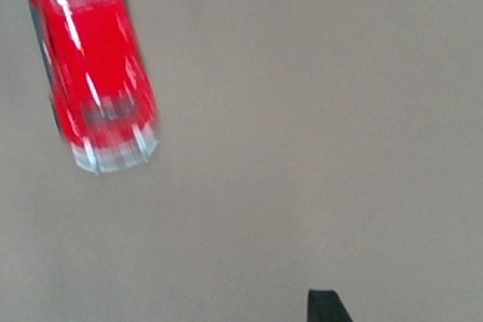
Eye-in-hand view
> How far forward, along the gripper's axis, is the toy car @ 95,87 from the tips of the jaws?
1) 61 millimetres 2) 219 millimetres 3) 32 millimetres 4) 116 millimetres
1
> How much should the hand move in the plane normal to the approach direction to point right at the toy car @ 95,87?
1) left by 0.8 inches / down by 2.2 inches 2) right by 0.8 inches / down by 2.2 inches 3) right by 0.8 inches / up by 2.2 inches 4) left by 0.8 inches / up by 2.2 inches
4
